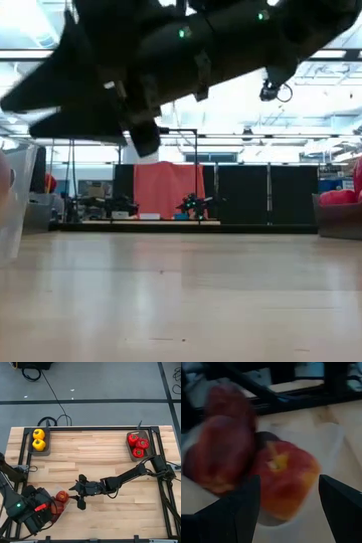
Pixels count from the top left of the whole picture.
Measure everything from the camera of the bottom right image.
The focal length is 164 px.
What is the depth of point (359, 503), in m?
0.066
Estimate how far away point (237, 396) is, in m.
0.219
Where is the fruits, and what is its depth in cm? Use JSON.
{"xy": [282, 477], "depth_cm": 14.3}
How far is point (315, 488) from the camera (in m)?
0.218
